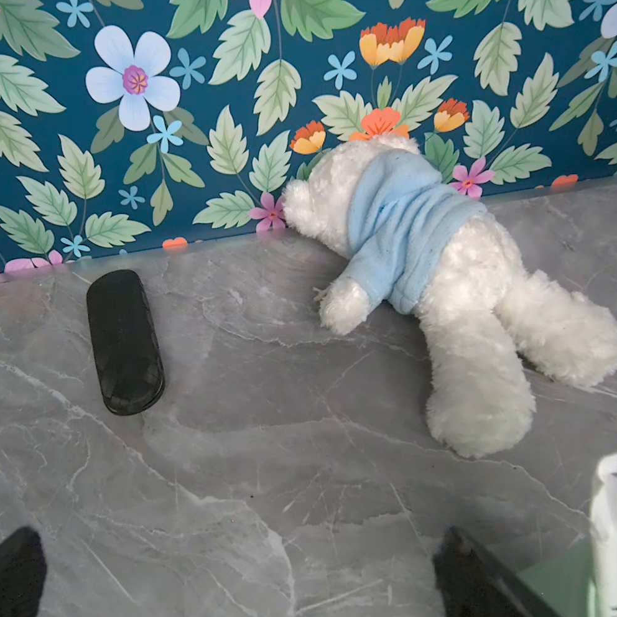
Prompt: For the teddy bear to switch to the other side of the gripper, must it move left or right in the camera's view?
Response: left

Prompt: As the wrist camera sees it, which direction, right or left, brings the gripper toward contact with the teddy bear?
Response: right

